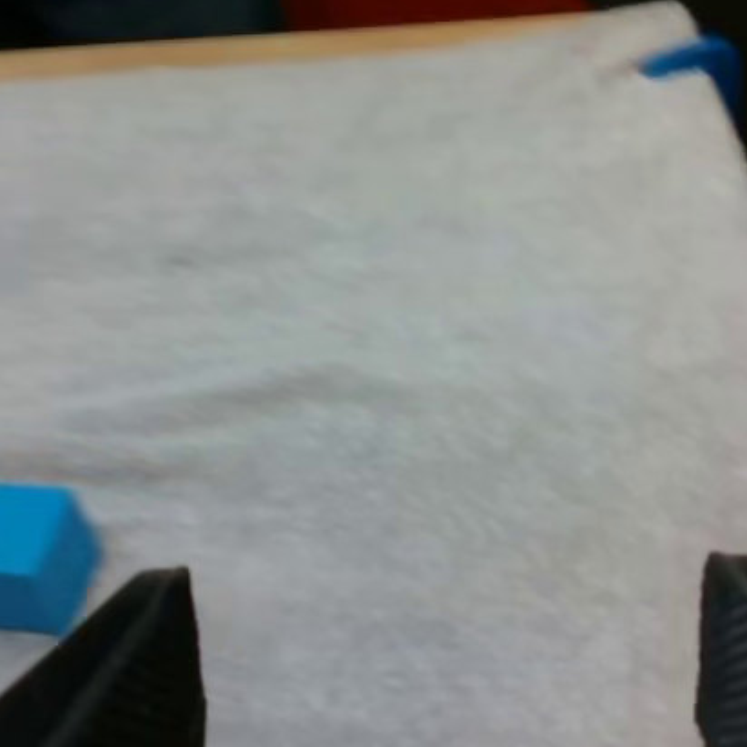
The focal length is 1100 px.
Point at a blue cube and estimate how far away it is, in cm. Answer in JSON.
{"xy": [20, 555], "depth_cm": 38.6}
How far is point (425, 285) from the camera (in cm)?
52.3
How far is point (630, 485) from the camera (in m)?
0.432
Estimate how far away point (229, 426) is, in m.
0.470
